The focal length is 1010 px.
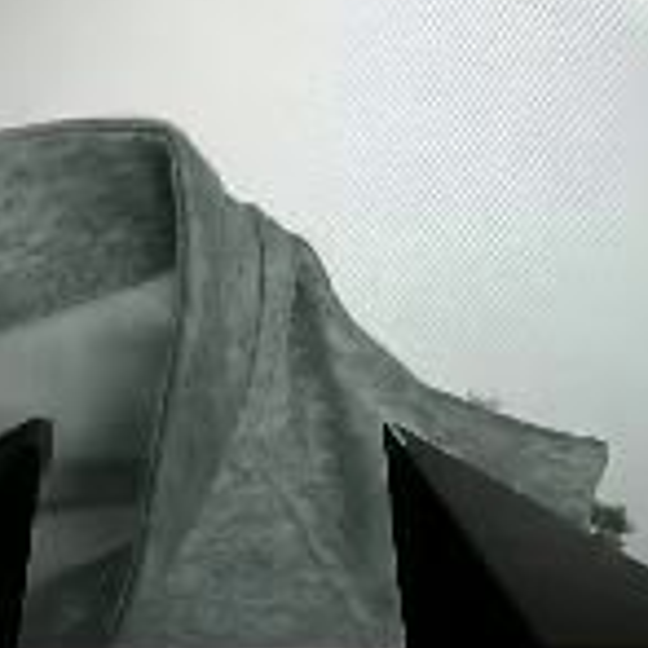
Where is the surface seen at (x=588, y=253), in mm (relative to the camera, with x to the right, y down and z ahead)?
(73, -20, 292)

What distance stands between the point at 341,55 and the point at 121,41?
0.216 ft

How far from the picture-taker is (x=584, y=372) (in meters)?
0.29

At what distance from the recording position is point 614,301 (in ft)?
0.96

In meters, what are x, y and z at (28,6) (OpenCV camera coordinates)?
(-0.089, -0.096, 0.299)

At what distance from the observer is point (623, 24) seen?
11.36 inches

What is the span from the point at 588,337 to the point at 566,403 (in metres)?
0.02

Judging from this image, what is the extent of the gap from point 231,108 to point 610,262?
11.6 cm

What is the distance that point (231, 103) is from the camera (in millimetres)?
299

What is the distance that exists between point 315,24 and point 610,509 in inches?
6.38

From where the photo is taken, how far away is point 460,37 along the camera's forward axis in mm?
293

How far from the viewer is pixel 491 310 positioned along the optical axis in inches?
11.65

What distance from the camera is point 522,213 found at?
29.4cm

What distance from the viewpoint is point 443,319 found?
0.974 ft

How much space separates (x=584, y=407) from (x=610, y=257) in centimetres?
4.2

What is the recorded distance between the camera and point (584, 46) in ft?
0.95

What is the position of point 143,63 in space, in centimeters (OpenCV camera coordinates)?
(-5.4, -7.8, 29.9)

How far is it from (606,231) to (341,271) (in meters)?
0.07
